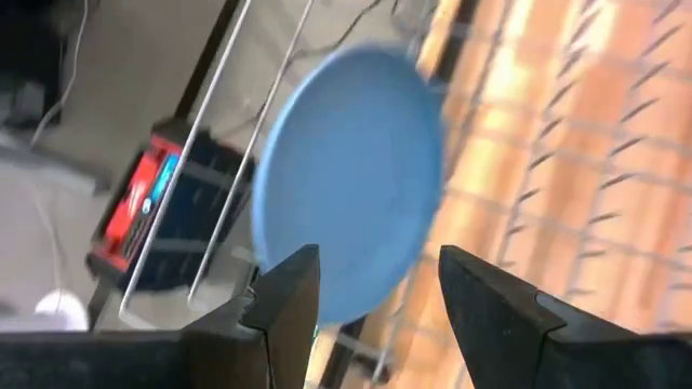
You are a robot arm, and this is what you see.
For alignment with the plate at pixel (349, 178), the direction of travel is left.
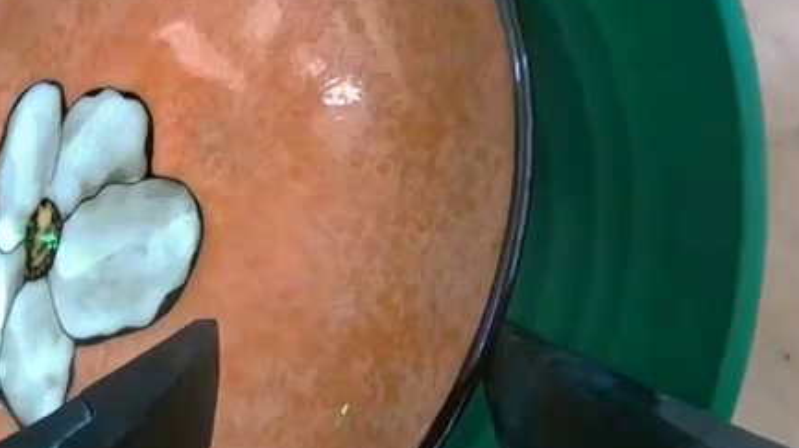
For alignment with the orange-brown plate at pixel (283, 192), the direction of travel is left.
